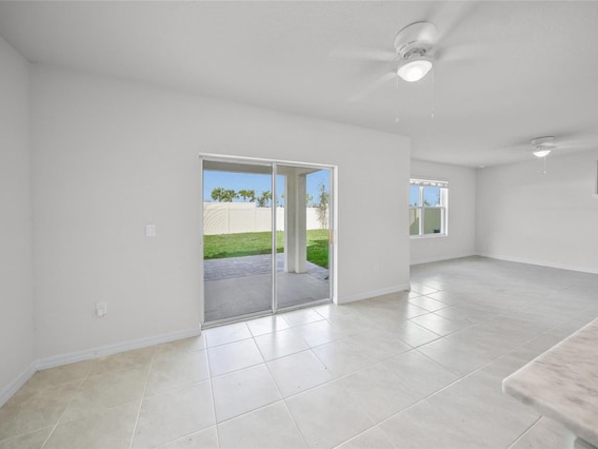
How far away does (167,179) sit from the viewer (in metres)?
2.68

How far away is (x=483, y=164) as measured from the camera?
6621 millimetres

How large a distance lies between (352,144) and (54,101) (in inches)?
130

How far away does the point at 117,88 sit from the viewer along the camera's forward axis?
249cm

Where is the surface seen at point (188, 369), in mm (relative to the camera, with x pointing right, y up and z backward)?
(-970, -1289, -2241)

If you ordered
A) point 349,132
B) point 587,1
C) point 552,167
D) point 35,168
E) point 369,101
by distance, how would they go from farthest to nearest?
1. point 552,167
2. point 349,132
3. point 369,101
4. point 35,168
5. point 587,1

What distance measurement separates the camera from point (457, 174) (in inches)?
271

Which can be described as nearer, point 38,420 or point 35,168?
point 38,420

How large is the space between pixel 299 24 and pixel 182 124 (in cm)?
163

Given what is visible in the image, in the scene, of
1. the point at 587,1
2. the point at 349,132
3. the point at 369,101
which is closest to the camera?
the point at 587,1

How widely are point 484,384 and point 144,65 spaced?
3.96m

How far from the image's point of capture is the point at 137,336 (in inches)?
102

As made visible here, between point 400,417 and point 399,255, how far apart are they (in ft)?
9.40

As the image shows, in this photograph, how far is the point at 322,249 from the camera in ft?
14.1

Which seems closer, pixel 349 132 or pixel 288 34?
pixel 288 34

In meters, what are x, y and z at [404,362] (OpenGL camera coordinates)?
(0.99, -1.27, -2.24)

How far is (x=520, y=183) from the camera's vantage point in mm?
6225

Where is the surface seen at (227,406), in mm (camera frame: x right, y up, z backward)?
(-507, -1314, -1808)

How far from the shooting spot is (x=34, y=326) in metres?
2.26

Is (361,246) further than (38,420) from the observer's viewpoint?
Yes

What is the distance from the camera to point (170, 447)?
1509mm

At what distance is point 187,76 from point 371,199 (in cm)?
285

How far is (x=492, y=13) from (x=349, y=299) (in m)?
3.37
